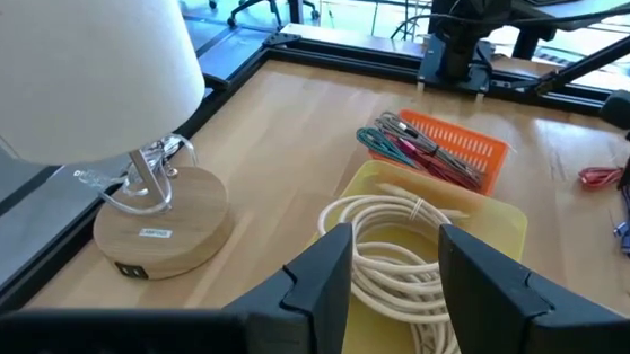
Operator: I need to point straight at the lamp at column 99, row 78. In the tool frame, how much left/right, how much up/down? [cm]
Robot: 17.8 centimeters left and 3.5 centimeters up
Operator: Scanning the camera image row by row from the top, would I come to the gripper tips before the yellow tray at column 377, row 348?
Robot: yes
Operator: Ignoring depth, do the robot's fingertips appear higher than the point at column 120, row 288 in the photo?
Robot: yes
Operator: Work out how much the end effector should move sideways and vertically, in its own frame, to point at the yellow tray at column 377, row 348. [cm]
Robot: 0.5 centimeters right and 20.7 centimeters down
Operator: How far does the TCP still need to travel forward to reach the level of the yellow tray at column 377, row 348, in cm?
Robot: 16.2 centimeters
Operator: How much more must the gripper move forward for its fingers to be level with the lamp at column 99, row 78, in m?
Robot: 0.143 meters
